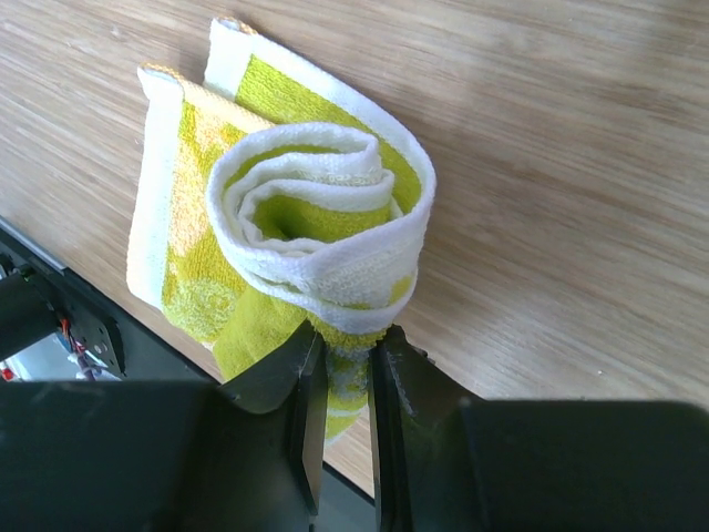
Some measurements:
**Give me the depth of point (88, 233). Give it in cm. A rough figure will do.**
30 cm.

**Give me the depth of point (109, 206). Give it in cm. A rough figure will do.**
26 cm.

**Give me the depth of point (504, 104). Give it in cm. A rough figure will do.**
11 cm.

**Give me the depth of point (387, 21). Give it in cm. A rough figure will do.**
12 cm.

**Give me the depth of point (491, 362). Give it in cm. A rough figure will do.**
15 cm.

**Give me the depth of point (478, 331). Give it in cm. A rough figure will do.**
15 cm.

